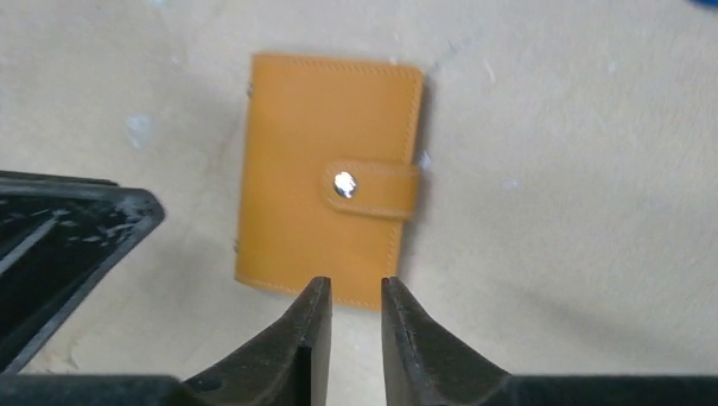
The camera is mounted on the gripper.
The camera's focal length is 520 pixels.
Is the spot at <399, 88> in excess of 50 centimetres from the lens? No
Could you tell me how far apart the spot at <302, 280> and the spot at <204, 107> really are? Tell me briefly. Roughly 10.0 centimetres in a straight line.
the spot at <62, 346> further from lens than the spot at <548, 87> Yes
